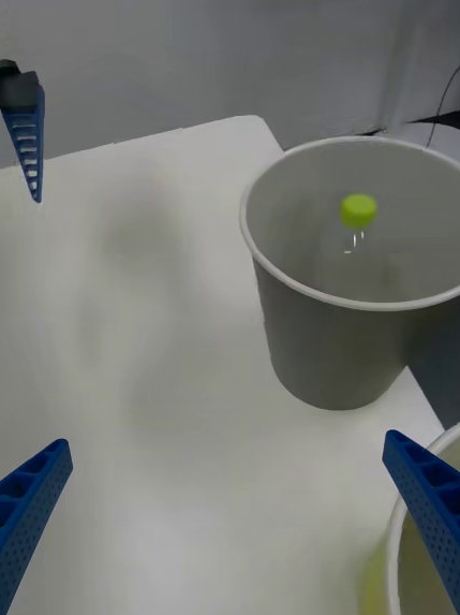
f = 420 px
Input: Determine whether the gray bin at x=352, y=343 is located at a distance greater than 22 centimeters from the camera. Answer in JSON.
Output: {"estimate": true}
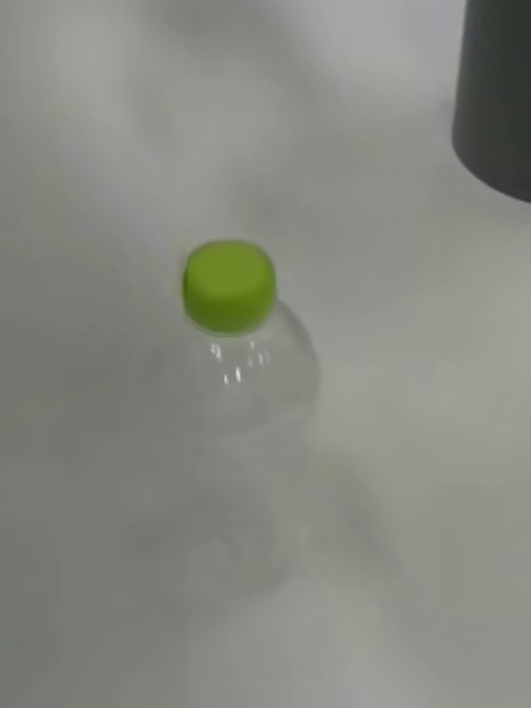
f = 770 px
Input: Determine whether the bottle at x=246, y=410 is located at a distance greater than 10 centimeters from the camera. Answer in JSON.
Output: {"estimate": true}
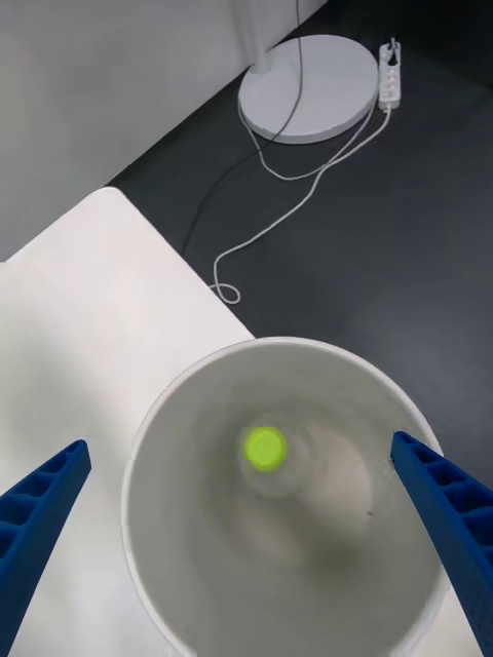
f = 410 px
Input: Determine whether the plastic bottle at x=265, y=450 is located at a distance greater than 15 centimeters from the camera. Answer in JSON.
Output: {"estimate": true}
